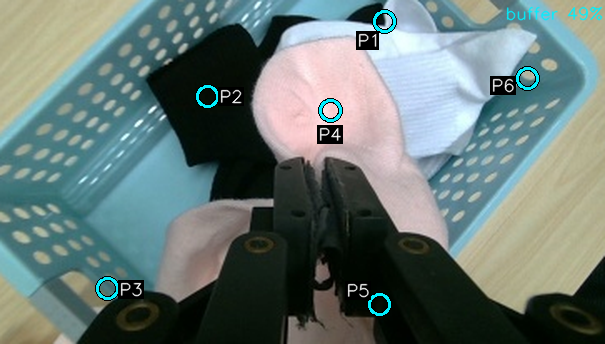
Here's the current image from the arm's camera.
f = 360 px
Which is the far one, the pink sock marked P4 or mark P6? Mark P6
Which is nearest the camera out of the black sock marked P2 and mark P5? Mark P5
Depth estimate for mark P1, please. Approx. 25.5 cm
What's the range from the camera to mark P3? Approx. 20.4 cm
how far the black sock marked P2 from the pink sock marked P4 Approx. 11.6 cm
